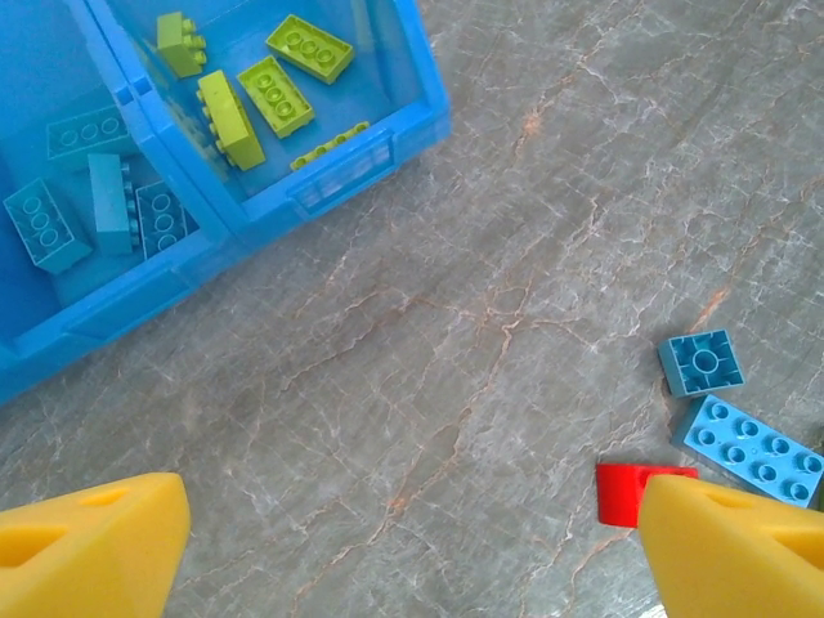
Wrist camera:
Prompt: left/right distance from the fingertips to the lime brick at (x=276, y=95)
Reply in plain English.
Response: Relative to the jaws, the side-to-side position of the lime brick at (x=276, y=95) is 0.104 metres to the left.

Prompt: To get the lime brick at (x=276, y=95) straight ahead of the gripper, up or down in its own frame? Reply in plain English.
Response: To aim directly at the lime brick at (x=276, y=95), the end effector must shift, in its own frame, up.

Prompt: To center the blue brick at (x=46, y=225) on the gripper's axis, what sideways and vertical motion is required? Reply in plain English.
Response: The sideways and vertical offset from the gripper's axis to the blue brick at (x=46, y=225) is 0.255 metres to the left and 0.027 metres down.

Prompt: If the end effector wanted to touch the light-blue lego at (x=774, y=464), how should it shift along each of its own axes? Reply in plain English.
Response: Measured from the fingertips in the gripper frame, the light-blue lego at (x=774, y=464) lies 0.190 metres to the right, 0.115 metres down and 0.135 metres forward.

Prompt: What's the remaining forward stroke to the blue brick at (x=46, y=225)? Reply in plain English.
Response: The blue brick at (x=46, y=225) lies ahead of the gripper tips, along the gripper axis, by 0.266 metres.

